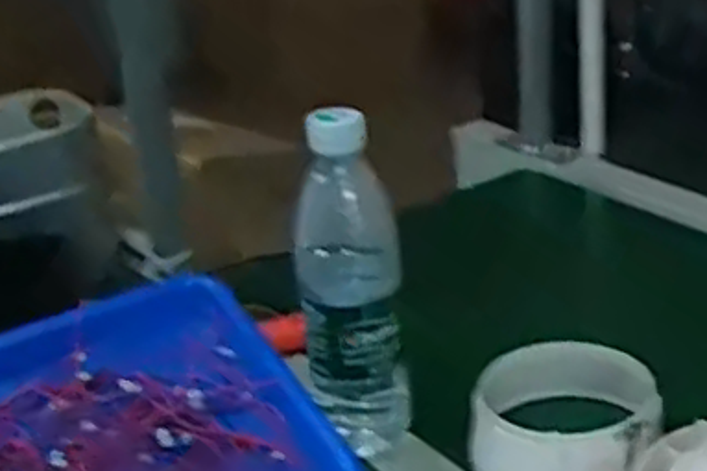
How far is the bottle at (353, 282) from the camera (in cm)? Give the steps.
Edge pixels: (333, 107), (366, 457)
Real size ≈ 22.9 cm
Apparent size = √((366 - 333)² + (457 - 107)²) = 352 px
Focal length ≈ 1070 px
Depth = focal length × real size / apparent size = 1070 × 22.9 / 352 = 69.6 cm
